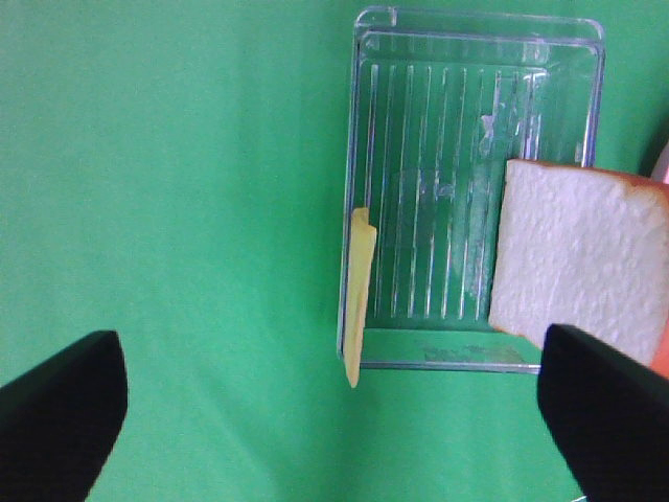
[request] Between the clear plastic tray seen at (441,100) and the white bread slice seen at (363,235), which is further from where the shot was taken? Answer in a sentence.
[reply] For the white bread slice seen at (363,235) versus the clear plastic tray seen at (441,100), the deeper object is the clear plastic tray.
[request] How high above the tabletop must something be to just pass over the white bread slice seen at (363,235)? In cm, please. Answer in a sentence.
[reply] Measured up from the tabletop, the highest point of the white bread slice seen at (363,235) is at 8.8 cm.
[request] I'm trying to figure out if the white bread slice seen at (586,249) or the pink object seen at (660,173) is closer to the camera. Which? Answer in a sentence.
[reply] Weighing the white bread slice seen at (586,249) against the pink object seen at (660,173) for camera distance, the nearer is the white bread slice.
